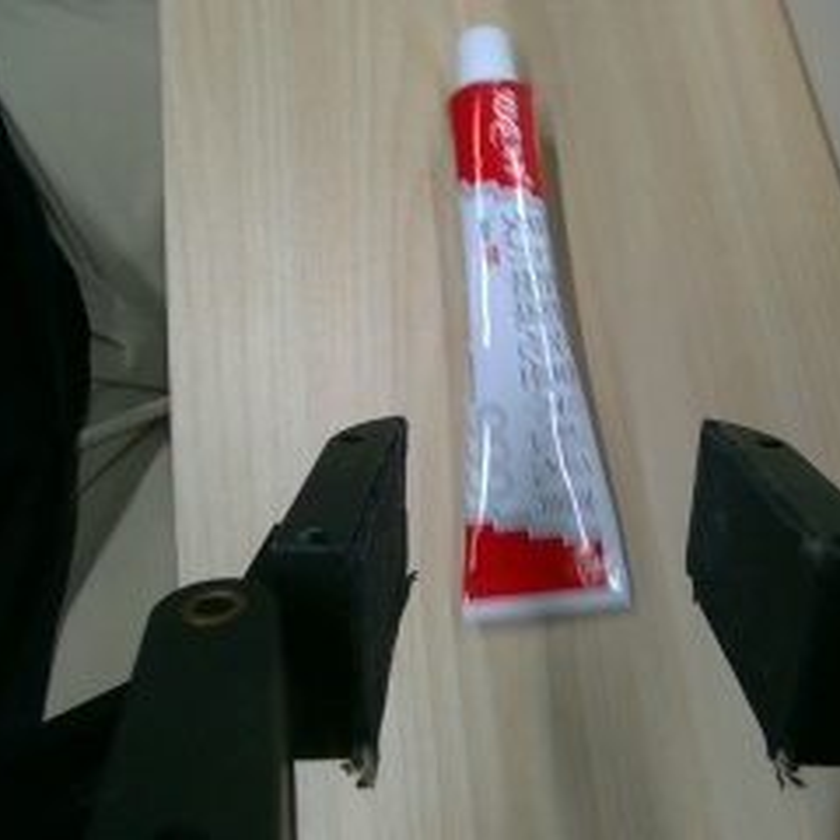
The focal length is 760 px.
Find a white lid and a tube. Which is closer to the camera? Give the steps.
White lid: pixel (484, 50), depth ≈ 17.7 cm
Tube: pixel (544, 565), depth ≈ 15.7 cm
Depths: 15.7 < 17.7
Answer: tube
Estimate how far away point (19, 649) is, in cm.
24.3
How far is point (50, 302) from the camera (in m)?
0.269
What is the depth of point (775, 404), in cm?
17.0
